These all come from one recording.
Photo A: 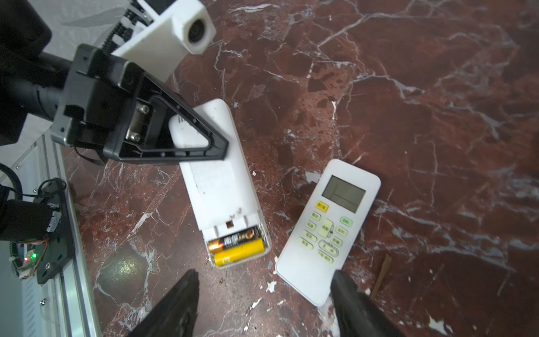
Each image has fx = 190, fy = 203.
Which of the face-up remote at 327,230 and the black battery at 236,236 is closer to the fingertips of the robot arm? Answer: the black battery
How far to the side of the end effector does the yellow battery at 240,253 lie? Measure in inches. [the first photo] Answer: left: 0.6 inches
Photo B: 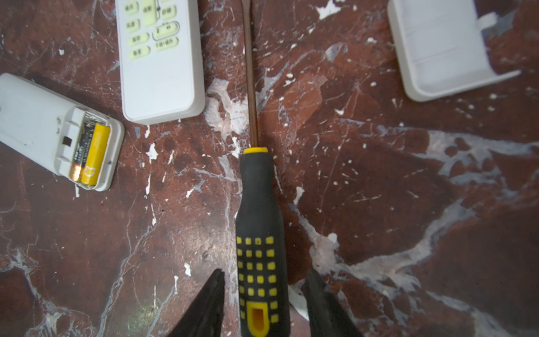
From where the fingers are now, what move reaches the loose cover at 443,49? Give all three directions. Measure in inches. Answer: right: 3.4 inches; up: 3.7 inches; forward: 1.6 inches
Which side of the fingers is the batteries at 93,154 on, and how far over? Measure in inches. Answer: left: 4.8 inches
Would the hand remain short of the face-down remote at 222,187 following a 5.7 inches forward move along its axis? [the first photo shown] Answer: nope
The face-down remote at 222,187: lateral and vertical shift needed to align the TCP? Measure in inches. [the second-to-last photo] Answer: left: 1.2 inches; up: 0.3 inches
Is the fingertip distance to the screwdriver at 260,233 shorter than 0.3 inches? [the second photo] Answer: nope
